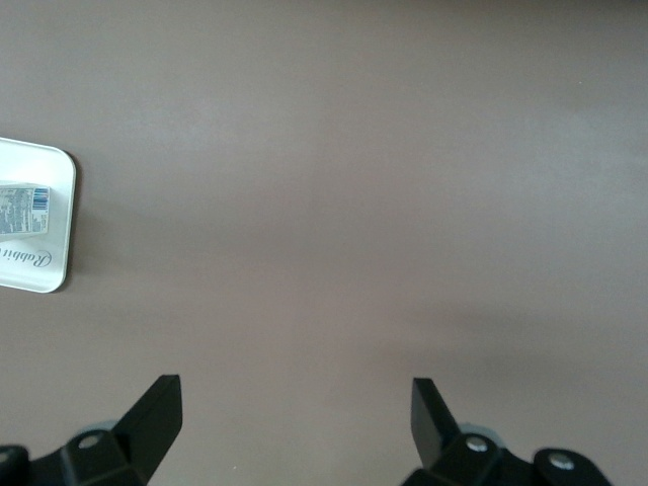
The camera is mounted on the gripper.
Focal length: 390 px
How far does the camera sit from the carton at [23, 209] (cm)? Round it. About 55cm.
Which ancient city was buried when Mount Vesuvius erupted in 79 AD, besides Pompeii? Herculaneum was also buried by that eruption.
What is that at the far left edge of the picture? A white tray with a printed package on it.
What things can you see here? A white tray, a small printed package, black gripper fingers and a plain surface.
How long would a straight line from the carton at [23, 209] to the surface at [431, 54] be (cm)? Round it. About 61cm.
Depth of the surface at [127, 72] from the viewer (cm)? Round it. About 56cm.
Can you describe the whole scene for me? A mostly bare, greyish-brown surface fills the view. At the left edge, part of a white tray with rounded corners holds a small package covered in printed text and a barcode. Two black gripper fingers reach in from the bottom.
